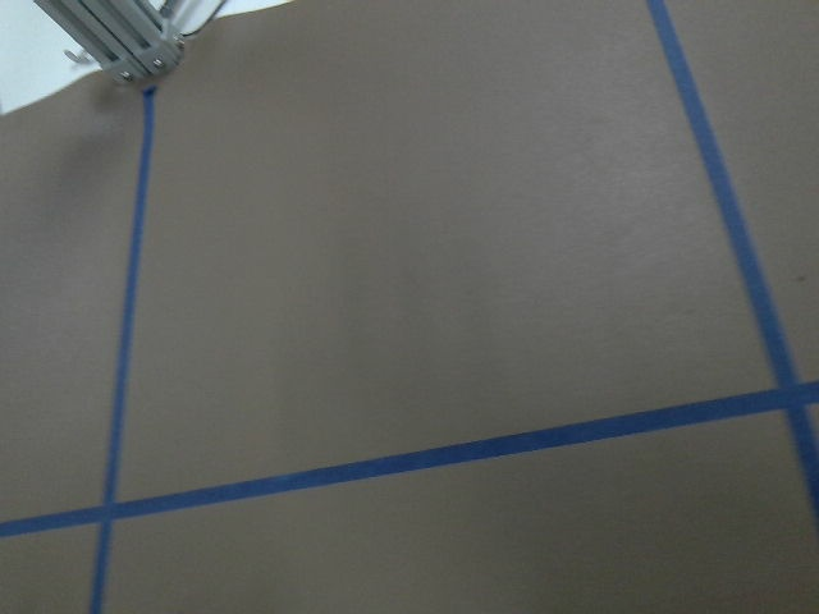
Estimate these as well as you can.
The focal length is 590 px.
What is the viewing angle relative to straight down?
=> 28 deg.
